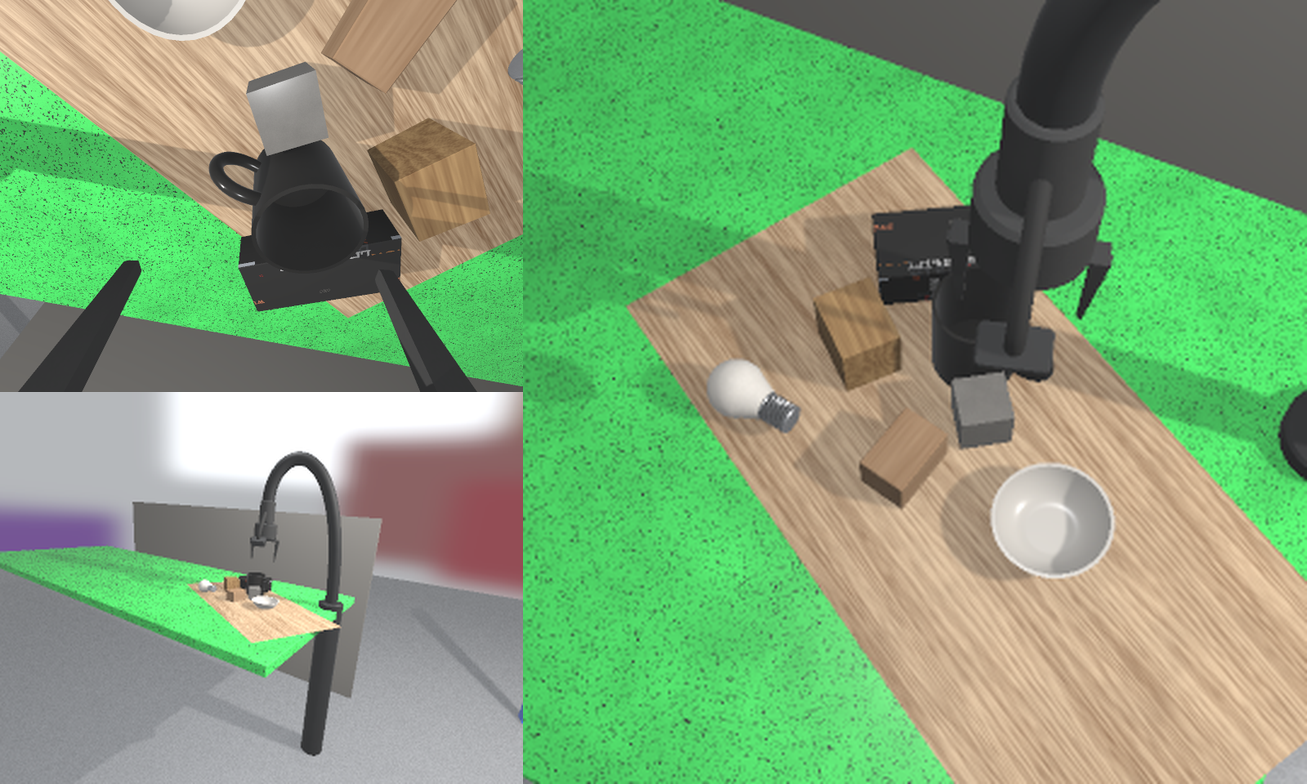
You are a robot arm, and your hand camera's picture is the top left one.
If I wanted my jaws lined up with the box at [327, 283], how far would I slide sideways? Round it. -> Right: 6 cm
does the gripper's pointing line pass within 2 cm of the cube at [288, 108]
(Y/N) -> N
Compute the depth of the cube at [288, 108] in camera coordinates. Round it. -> 17 cm
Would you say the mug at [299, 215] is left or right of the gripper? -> Right
